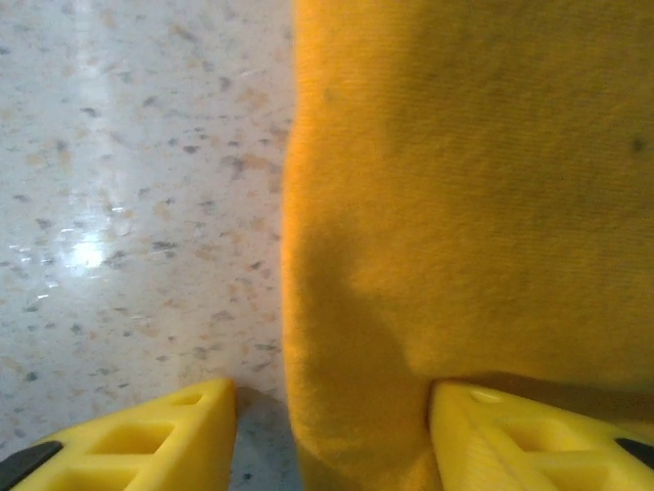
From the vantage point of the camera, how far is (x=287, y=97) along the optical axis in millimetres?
72

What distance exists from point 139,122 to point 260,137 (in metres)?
0.022

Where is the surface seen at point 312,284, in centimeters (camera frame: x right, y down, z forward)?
(-0.3, 0.6, 7.4)

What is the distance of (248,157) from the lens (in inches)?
2.95

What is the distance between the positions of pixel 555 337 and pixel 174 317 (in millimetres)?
78

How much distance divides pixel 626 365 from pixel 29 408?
13.2 centimetres

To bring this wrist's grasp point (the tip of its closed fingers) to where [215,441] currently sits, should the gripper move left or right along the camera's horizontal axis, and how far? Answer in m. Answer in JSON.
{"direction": "left", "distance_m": 0.023}

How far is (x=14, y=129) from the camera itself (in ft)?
0.239

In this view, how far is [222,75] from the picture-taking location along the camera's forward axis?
0.070 m

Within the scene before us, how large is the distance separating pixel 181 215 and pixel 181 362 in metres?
0.034

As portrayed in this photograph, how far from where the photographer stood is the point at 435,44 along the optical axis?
6.1cm

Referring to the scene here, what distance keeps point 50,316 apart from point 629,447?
0.361ft

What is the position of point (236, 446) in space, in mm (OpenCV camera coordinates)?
(-23, 48, 98)

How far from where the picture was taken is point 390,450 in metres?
0.091

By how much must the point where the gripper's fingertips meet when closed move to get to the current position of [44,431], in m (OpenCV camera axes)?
(-0.070, 0.009, 0.003)

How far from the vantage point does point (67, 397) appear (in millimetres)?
92

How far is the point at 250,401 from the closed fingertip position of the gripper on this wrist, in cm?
2.0

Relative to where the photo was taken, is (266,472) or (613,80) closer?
(613,80)

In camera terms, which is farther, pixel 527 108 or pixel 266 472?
pixel 266 472

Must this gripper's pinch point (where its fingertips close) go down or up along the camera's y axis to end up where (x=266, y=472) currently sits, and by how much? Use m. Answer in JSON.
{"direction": "down", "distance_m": 0.022}

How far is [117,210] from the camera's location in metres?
0.078

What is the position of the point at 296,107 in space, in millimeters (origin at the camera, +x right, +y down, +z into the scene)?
(-6, -26, 72)

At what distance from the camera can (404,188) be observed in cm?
6.7
